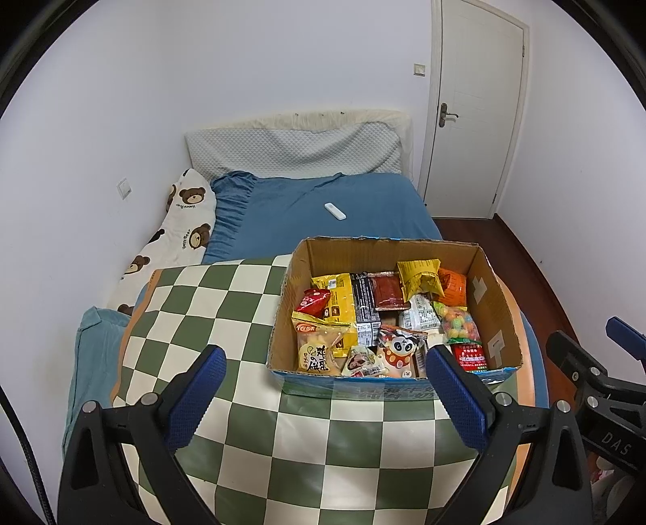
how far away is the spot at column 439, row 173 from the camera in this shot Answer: about 179.4 centimetres
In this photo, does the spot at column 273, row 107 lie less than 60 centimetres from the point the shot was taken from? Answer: no
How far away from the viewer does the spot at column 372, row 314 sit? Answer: about 40.6 centimetres
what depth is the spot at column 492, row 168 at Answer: about 176.1 centimetres
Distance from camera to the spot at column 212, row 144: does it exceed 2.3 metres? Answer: no
